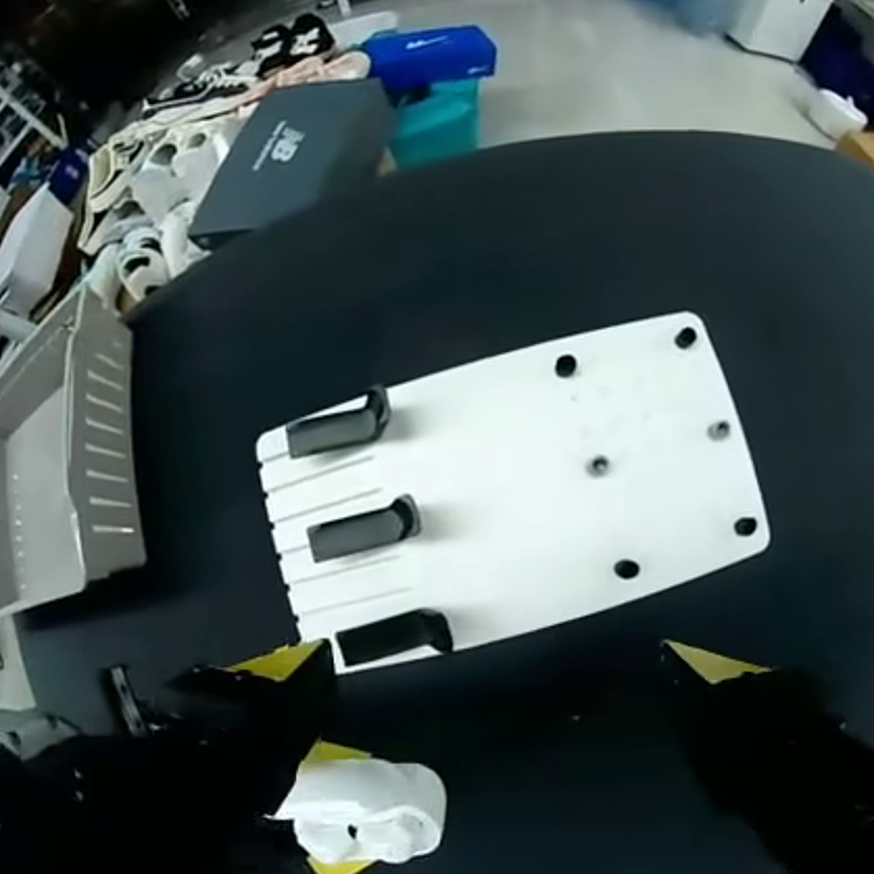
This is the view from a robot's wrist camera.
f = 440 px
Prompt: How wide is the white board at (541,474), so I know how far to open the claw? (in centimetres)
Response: 15.9

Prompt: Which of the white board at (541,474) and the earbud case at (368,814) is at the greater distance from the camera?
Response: white board

